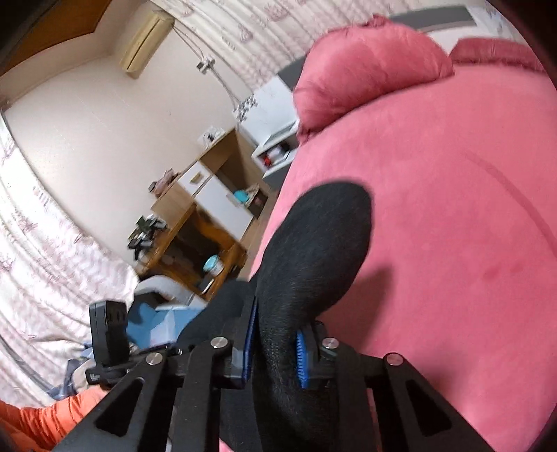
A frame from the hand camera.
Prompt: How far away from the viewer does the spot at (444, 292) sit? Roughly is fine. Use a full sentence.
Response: The camera is separated from the spot at (444, 292) by 0.18 m.

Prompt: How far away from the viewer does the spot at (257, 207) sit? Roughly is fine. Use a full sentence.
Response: The camera is separated from the spot at (257, 207) by 1.89 m.

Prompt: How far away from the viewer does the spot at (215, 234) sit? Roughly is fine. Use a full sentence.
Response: The camera is separated from the spot at (215, 234) by 1.40 m.

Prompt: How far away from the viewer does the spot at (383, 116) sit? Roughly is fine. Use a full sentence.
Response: The camera is separated from the spot at (383, 116) by 0.55 m.

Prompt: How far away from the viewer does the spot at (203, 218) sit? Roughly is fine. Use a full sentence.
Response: The camera is separated from the spot at (203, 218) by 1.37 m.

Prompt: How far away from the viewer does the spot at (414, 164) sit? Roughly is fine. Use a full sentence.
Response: The camera is separated from the spot at (414, 164) by 0.32 m.

